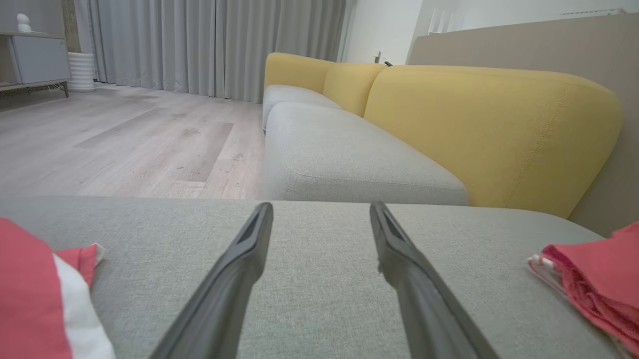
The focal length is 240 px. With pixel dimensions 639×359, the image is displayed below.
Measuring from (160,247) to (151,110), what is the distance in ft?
7.751

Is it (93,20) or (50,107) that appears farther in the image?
(93,20)

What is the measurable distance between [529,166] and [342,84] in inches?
63.84

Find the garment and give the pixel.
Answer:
(593, 269)

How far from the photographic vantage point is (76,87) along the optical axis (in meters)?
2.181

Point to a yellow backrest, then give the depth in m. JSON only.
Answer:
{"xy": [489, 130], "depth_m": 0.703}

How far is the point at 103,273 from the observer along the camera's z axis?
0.633ft

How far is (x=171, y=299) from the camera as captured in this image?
18.2 cm

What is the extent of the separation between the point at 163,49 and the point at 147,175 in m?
2.581

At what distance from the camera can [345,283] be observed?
22.3cm

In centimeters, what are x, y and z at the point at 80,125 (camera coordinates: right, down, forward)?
(-151.9, -41.8, 147.9)

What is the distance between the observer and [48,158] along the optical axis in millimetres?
1057

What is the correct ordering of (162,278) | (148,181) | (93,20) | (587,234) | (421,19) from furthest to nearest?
(93,20) > (421,19) > (148,181) > (587,234) > (162,278)

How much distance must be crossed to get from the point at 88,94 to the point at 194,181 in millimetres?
2120

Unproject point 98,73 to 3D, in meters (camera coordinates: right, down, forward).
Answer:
(-2.616, -1.392, 2.750)

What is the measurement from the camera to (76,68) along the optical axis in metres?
2.117

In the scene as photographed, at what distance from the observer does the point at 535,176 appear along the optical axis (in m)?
0.619

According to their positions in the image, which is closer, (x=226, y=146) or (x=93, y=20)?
(x=226, y=146)

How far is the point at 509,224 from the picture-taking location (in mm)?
416
